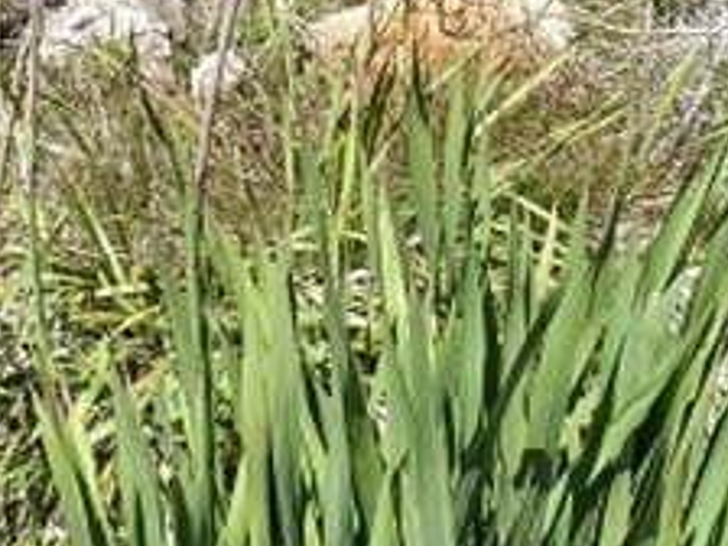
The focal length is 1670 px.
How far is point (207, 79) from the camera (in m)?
4.133
